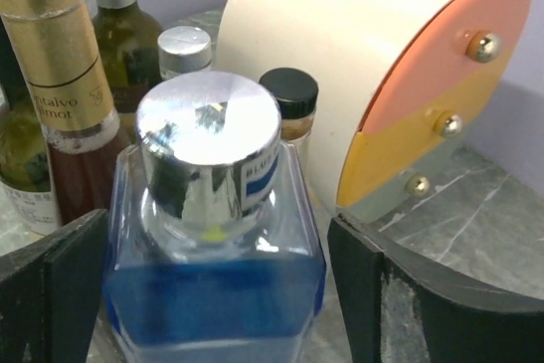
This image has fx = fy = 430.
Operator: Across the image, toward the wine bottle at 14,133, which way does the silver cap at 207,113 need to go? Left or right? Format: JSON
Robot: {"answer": "left"}
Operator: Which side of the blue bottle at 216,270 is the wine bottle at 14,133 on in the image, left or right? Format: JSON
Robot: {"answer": "left"}
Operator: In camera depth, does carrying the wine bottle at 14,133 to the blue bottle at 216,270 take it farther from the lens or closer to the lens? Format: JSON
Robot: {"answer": "closer"}
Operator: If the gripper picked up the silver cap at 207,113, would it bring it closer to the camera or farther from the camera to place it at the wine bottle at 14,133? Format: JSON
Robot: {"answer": "farther"}
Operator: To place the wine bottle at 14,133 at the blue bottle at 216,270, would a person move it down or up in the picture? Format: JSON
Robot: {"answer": "down"}
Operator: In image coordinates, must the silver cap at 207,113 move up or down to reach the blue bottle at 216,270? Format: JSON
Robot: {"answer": "down"}
